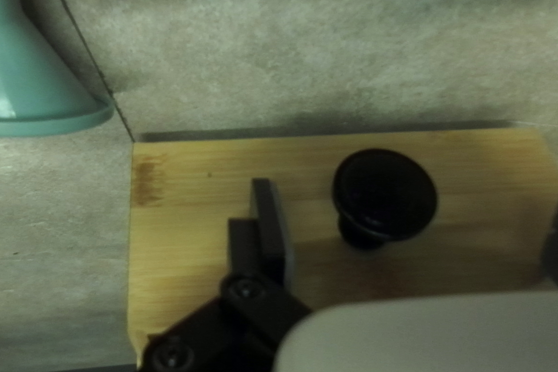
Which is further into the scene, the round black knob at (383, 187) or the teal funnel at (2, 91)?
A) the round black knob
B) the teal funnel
A
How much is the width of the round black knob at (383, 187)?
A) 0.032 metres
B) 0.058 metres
A
